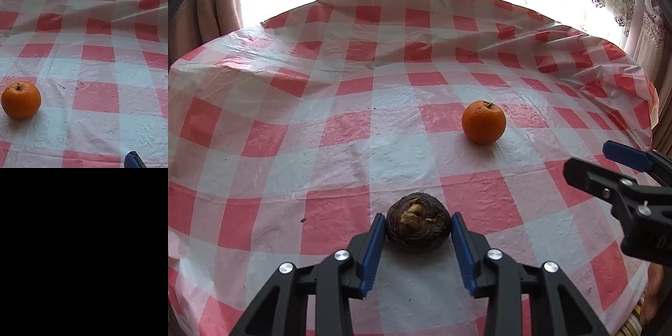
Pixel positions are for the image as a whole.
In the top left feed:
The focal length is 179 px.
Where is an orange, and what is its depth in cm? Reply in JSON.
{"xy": [21, 101], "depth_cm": 18.4}
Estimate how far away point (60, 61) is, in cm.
28.6
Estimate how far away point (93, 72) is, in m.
0.260
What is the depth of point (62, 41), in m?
0.337
